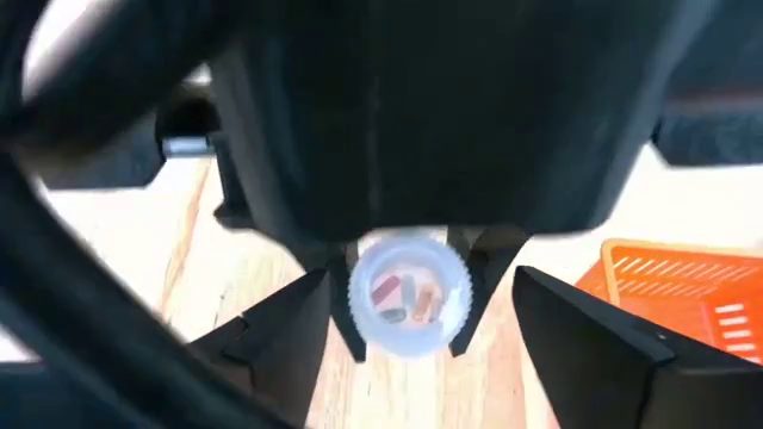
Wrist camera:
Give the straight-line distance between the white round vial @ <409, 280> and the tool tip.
3 millimeters
